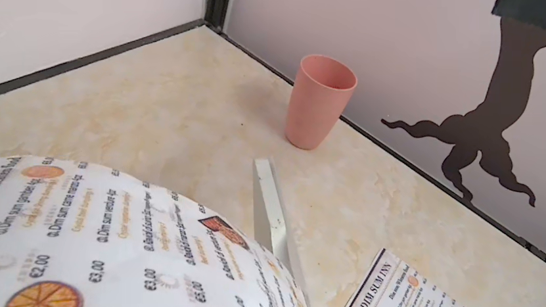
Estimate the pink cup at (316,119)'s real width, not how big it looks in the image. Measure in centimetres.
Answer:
about 6.9 cm
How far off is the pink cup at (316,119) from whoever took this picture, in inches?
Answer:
about 23.1 in
